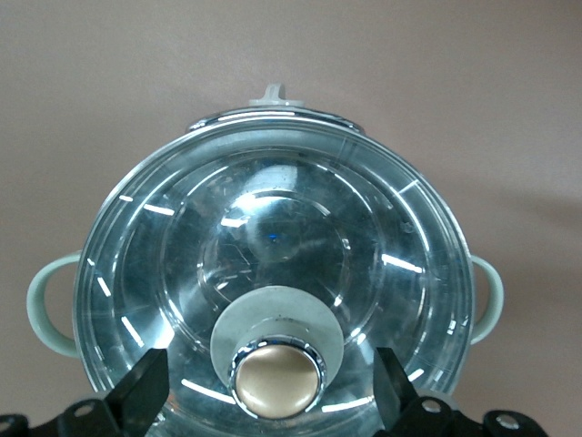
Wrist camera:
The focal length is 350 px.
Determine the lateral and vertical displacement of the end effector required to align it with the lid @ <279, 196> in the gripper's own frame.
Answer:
Move 0.2 centimeters to the right and 7.3 centimeters up to align with the lid @ <279, 196>.
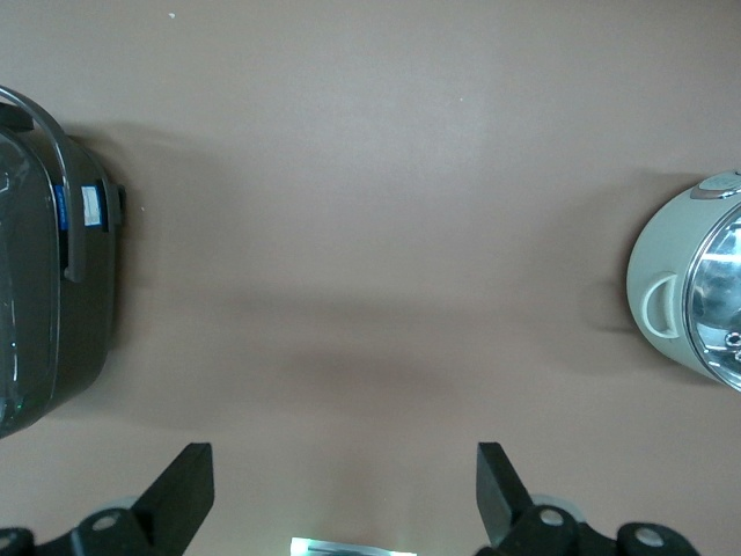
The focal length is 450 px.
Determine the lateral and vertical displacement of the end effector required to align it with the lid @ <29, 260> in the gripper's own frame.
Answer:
Move 33.5 centimeters to the left and 6.0 centimeters up to align with the lid @ <29, 260>.
